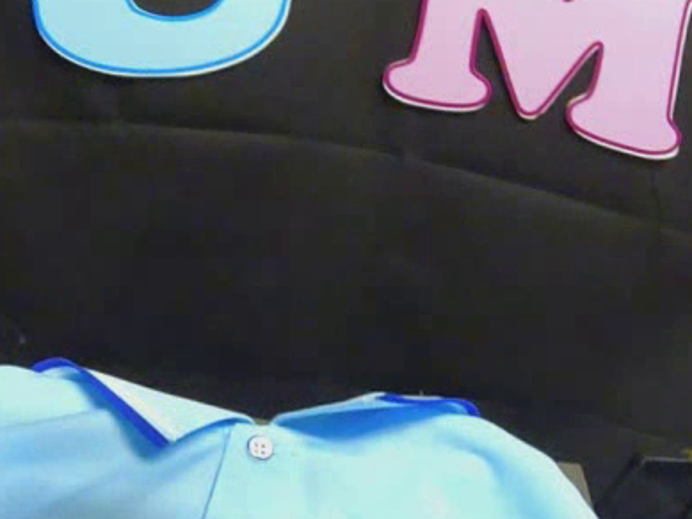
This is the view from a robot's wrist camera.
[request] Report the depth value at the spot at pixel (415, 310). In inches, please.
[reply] 29.3 inches
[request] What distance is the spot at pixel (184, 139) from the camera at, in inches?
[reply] 24.8 inches
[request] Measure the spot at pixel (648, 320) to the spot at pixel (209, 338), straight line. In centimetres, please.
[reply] 62.0 centimetres
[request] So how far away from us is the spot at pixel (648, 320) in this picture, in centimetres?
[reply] 75.8 centimetres
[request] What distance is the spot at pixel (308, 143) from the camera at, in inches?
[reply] 25.3 inches
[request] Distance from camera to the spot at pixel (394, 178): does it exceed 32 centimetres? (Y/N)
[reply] Y
